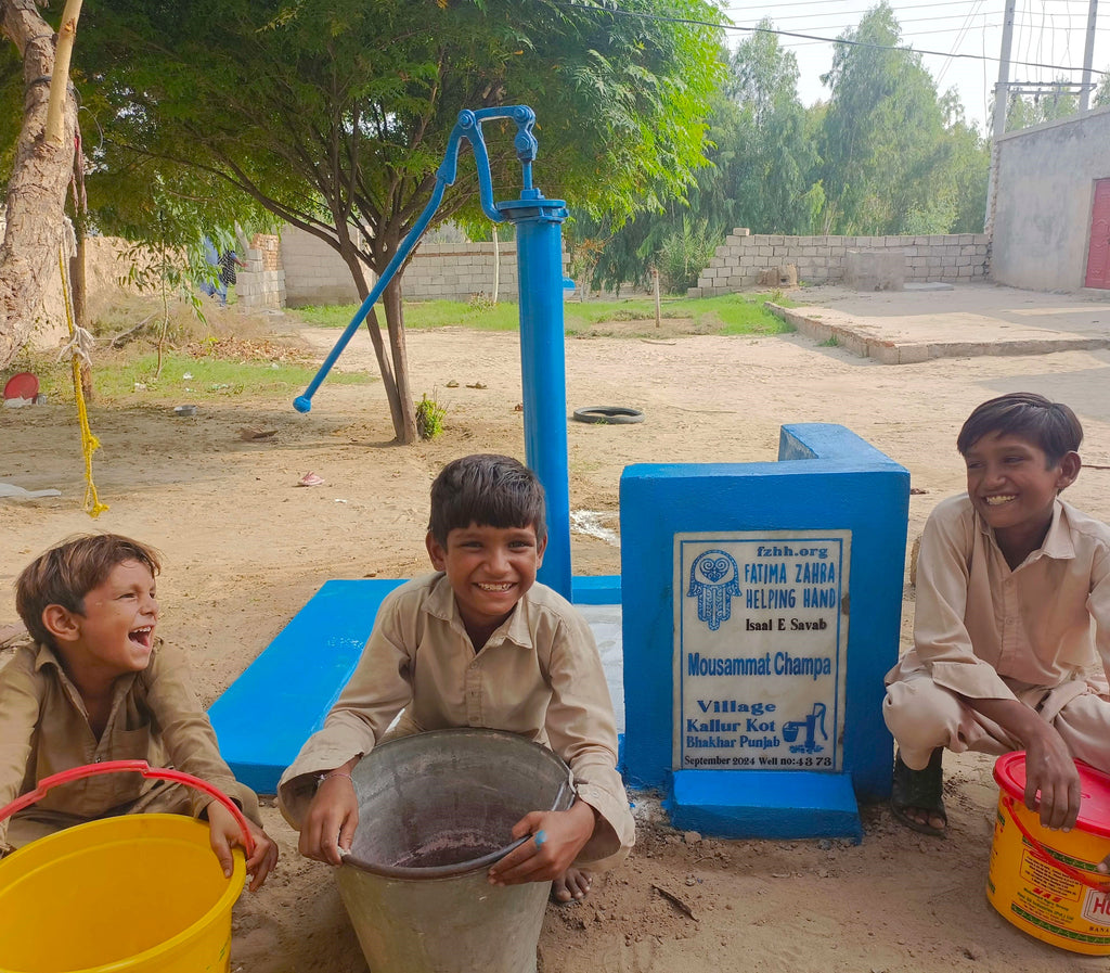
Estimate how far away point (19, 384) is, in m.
5.75
